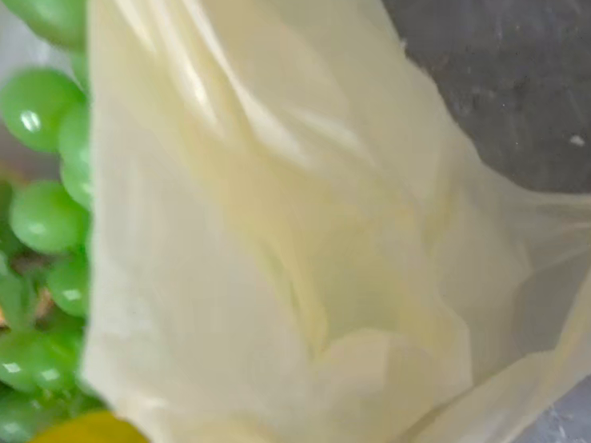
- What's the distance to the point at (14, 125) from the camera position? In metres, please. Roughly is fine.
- 0.18 m.
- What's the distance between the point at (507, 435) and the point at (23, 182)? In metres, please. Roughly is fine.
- 0.16 m.
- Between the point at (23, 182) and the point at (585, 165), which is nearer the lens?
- The point at (585, 165).
